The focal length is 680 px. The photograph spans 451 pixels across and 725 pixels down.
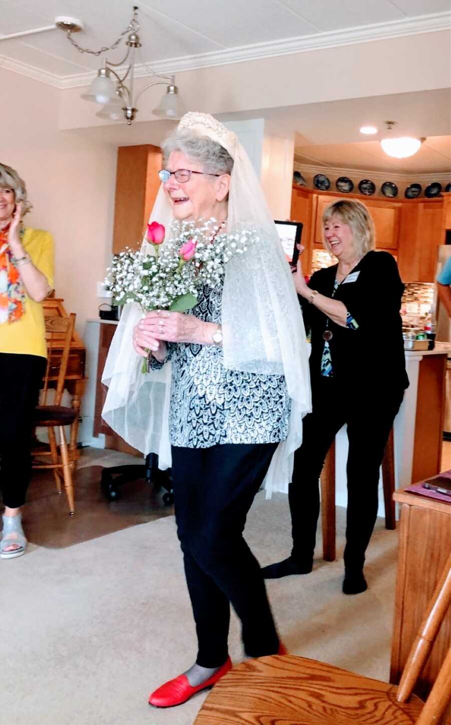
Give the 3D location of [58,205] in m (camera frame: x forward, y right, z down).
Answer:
(4.75, -1.17, -1.10)

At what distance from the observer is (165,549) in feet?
9.43

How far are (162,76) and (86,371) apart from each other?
204 cm

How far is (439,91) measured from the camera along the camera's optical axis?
3277 millimetres

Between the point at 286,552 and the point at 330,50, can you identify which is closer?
the point at 286,552

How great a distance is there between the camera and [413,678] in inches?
40.3

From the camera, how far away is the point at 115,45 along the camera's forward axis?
3.82 metres

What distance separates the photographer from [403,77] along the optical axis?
3328mm

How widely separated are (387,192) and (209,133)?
6050mm

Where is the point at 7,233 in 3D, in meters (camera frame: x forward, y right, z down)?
(2.73, -0.88, -0.52)

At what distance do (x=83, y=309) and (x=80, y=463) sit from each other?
1.20 m

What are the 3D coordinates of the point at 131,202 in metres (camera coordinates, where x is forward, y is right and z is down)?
(4.99, -0.69, -1.18)

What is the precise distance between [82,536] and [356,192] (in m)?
5.34

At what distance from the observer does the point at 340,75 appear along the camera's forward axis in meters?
3.53

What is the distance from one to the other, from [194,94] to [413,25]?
1332mm

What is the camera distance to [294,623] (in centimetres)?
227

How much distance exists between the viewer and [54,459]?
12.9 feet

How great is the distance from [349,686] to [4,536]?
201 cm

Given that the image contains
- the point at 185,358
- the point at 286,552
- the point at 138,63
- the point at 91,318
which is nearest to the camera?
the point at 185,358

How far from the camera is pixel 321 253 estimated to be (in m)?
7.04

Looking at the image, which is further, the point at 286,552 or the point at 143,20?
the point at 143,20

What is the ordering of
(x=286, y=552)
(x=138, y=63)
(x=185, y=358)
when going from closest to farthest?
(x=185, y=358)
(x=286, y=552)
(x=138, y=63)

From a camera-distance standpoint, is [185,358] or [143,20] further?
[143,20]
